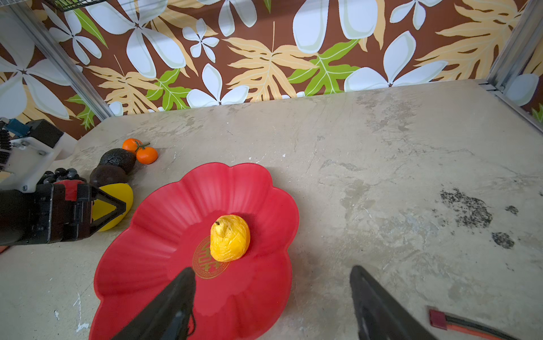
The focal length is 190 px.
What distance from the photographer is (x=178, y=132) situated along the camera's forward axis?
0.529 meters

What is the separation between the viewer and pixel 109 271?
23.6 centimetres

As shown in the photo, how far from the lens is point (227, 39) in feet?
1.645

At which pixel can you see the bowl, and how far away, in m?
(164, 235), 0.290 m

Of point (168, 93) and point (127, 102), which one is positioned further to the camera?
point (127, 102)

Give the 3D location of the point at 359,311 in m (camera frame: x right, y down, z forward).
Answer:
(0.037, 0.055, 0.079)

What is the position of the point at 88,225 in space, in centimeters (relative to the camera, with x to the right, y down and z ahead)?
(-23.8, 6.8, 24.7)

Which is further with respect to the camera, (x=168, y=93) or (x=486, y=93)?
(x=168, y=93)

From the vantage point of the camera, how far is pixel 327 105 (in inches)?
18.73

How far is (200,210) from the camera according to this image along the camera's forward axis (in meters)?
0.318

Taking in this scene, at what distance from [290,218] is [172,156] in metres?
0.352

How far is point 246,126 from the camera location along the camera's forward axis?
483 mm

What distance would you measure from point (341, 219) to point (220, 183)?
197 mm

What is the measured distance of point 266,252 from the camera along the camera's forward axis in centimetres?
24.9

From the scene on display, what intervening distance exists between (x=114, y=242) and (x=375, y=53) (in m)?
0.623

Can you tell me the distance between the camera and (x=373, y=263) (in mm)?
227

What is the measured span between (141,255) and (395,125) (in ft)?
1.587

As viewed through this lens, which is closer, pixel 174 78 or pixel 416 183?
pixel 416 183
